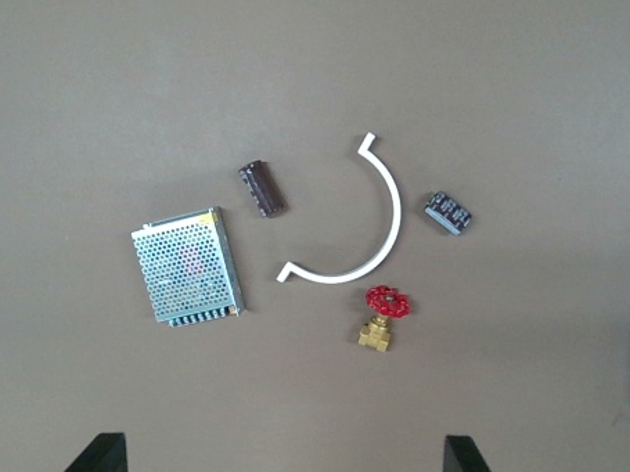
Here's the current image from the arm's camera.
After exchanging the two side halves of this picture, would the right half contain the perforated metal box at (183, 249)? yes
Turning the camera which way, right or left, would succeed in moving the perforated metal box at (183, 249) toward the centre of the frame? left
